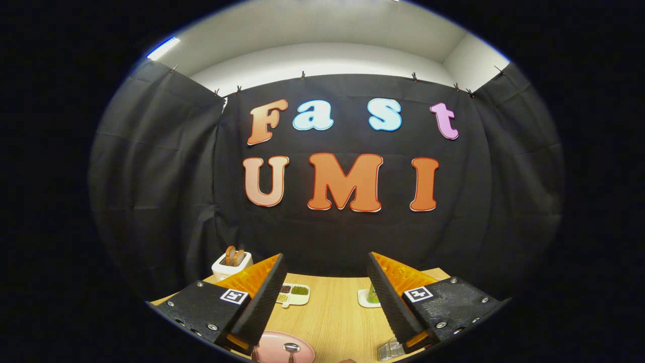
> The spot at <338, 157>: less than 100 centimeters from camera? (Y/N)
Y.
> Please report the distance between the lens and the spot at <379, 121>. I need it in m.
Close to 0.715 meters.
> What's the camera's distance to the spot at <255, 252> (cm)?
I'd say 86.8 centimeters.
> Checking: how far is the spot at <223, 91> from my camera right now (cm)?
93.5 centimeters or so.
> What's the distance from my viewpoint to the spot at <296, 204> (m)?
Roughly 0.799 meters from the viewpoint.
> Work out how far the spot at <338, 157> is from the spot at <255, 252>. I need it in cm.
Close to 78.9 centimeters.
